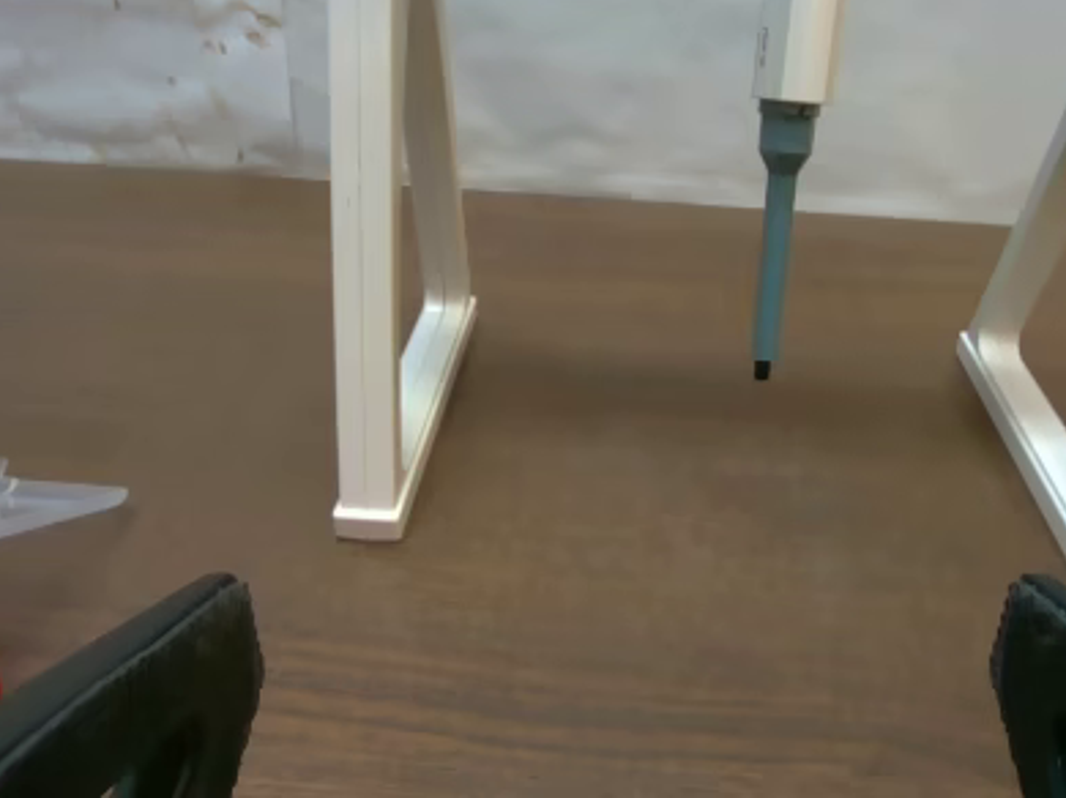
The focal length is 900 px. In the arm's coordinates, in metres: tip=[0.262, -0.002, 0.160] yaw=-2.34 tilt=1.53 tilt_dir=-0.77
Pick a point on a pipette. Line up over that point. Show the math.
Pipette: pixel (788, 75)
Spot straight below the gripper: below the image
Error right in the image ≈ 0.045 m
Error up in the image ≈ 0.209 m
Image right, in the arm's axes = (cos(yaw), sin(yaw)) = (cos(-2.34), sin(-2.34)) = (-0.696, -0.718)
Image up, in the arm's axes = (-sin(yaw), cos(yaw)) = (0.718, -0.696)
Move = error right × image right + error up × image up = 0.045 × (-0.696, -0.718) + 0.209 × (0.718, -0.696) = (0.119, -0.178) m
Target = tip + move = (0.262, -0.002) + (0.119, -0.178) = (0.381, -0.180) m
Length of the move = √(0.119² + (-0.178)²) = 0.214 m
Lined up before moving (within 0.02 m)? 0.214 ≥ 0.02, so no
